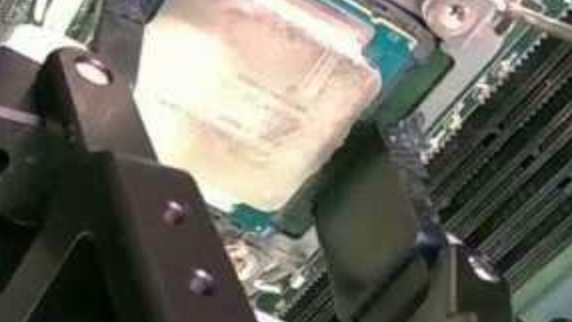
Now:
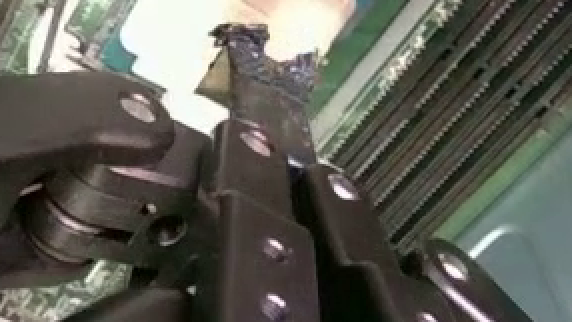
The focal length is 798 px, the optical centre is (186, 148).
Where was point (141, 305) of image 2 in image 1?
on the gripper
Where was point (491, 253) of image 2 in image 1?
out of view
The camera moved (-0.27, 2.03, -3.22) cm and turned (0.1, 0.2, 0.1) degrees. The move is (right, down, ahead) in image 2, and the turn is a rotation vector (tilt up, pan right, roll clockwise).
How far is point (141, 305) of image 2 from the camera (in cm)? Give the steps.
In image 1: it moves with the camera, so can't triangulate
Depth by eye ≈ 8.4 cm
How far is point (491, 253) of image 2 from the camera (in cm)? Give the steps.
In image 1: out of view, so can't triangulate
Depth by eye ≈ 21.1 cm
